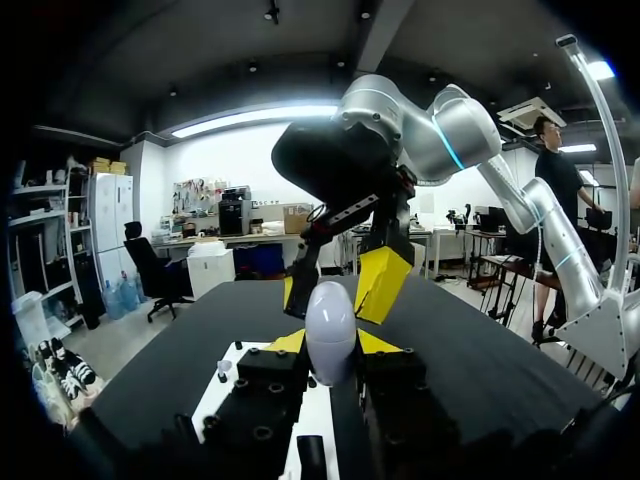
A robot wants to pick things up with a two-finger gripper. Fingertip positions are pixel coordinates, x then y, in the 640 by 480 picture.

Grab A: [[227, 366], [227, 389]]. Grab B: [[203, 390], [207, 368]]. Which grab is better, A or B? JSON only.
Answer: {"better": "A", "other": "misses"}

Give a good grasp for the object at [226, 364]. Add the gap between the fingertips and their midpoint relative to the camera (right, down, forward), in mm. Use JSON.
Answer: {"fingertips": [[204, 378], [250, 375]], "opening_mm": 65, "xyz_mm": [-140, 163, 212]}

